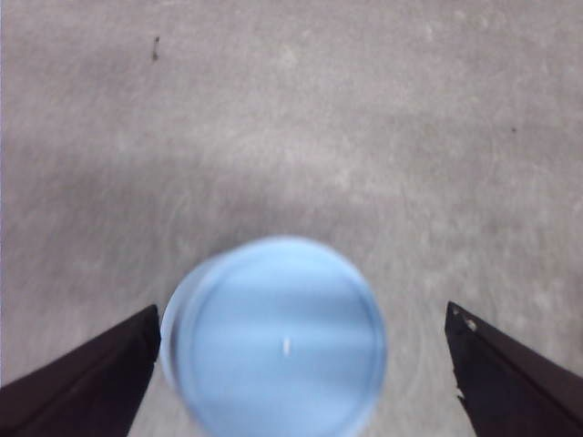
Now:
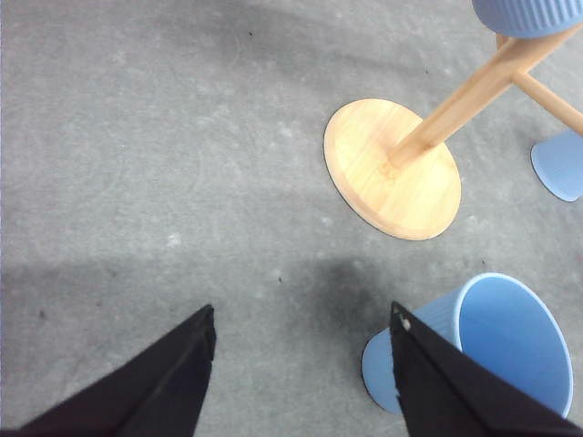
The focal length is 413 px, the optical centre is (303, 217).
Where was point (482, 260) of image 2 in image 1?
out of view
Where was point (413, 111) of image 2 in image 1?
out of view
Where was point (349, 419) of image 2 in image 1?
out of view
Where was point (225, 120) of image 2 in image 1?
[460, 278]
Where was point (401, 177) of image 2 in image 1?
out of view
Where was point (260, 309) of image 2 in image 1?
out of view
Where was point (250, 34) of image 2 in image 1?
[514, 131]
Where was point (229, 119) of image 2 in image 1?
[465, 277]
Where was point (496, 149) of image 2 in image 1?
out of view
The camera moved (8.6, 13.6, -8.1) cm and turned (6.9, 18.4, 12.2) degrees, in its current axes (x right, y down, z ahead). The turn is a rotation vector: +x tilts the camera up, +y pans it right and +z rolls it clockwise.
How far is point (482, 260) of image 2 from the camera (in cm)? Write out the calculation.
Same point in image 1: out of view, so can't triangulate
Estimated depth ≈ 40.7 cm
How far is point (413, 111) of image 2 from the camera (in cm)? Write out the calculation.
Same point in image 1: out of view, so can't triangulate
Estimated depth ≈ 46.2 cm
